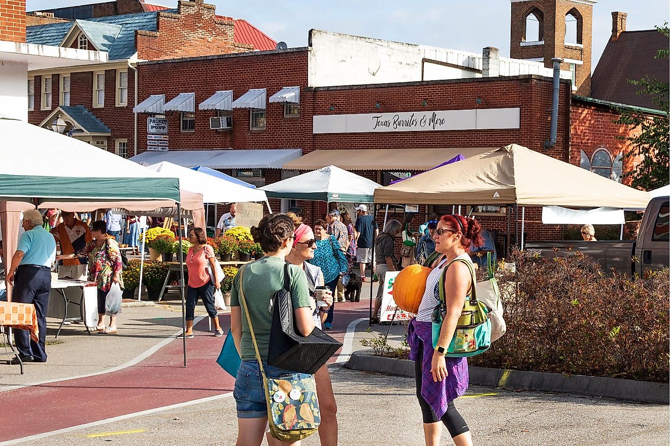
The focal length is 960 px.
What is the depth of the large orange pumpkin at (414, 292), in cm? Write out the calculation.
Edge pixels: (417, 263), (401, 309)
Physical size ≈ 32.4 cm
Size in pixels = √((417 − 401)² + (309 − 263)²) = 49 px
Depth = focal length × physical size / size in pixels = 960 × 32.4 / 49 = 634.8 cm
